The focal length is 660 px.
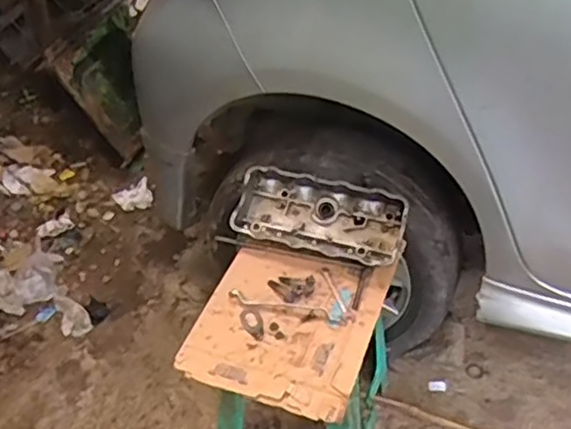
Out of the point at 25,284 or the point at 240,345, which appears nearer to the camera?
the point at 240,345

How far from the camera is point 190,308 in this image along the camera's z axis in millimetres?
1676

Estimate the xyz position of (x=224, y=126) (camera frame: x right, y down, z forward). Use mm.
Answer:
(-147, -213, 1604)

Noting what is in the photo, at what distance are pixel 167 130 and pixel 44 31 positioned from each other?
0.758 metres

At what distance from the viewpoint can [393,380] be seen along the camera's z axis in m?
1.529

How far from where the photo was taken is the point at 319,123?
4.622 feet

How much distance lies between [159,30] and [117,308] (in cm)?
72.1

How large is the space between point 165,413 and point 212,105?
704 mm

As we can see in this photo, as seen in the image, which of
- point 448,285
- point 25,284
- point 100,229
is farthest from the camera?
point 100,229

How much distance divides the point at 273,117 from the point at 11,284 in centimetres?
76.4

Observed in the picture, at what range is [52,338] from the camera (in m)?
1.609

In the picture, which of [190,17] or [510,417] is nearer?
[190,17]

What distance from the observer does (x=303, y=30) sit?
1100 millimetres

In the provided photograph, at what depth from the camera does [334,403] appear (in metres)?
1.013

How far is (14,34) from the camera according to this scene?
1.894 meters

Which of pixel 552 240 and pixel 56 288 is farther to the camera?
pixel 56 288

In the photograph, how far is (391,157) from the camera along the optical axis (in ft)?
4.514

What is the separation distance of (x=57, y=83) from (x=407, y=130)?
1.097m

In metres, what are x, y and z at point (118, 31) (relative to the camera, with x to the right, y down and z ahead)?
(-0.481, -0.528, 1.929)

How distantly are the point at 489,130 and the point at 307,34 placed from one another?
0.343 metres

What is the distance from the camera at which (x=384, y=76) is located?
1078mm

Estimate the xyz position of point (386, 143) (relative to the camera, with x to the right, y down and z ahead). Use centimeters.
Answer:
(20.8, -14.6, 134.3)

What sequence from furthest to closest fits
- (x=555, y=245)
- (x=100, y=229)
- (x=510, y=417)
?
(x=100, y=229)
(x=510, y=417)
(x=555, y=245)
